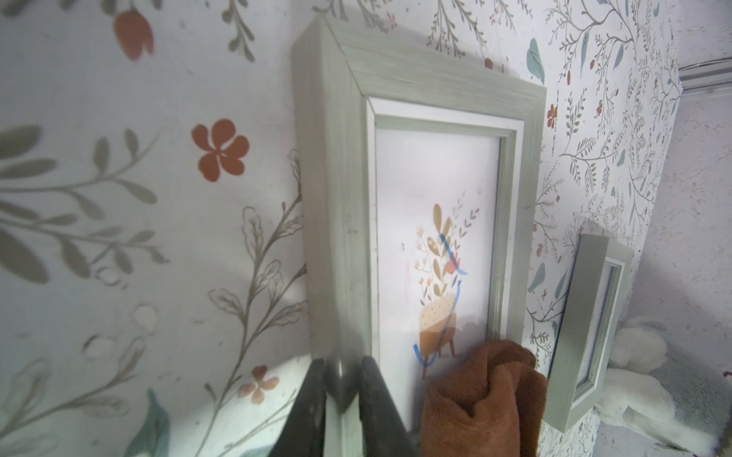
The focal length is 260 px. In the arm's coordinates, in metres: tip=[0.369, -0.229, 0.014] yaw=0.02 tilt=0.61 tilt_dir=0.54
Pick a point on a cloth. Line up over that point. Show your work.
Cloth: pixel (482, 408)
Going straight down, the gripper lands at: (332, 350)
Error right in the picture ≈ 0.070 m
Error up in the picture ≈ -0.040 m
Picture right, in the arm's axes = (cos(yaw), sin(yaw)) = (cos(0.02), sin(0.02)) = (1.000, 0.020)
Picture up, in the arm's axes = (-sin(yaw), cos(yaw)) = (-0.020, 1.000)
Move = error right · picture right + error up · picture up = 0.070 · (1.000, 0.020) + (-0.040) · (-0.020, 1.000) = (0.071, -0.039) m
Goal = tip + move = (0.369, -0.229) + (0.071, -0.039) = (0.440, -0.268) m
Length of the move = √(0.071² + (-0.039)²) = 0.081 m
Lined up to begin with (within 0.02 m)? 0.081 ≥ 0.02, so no
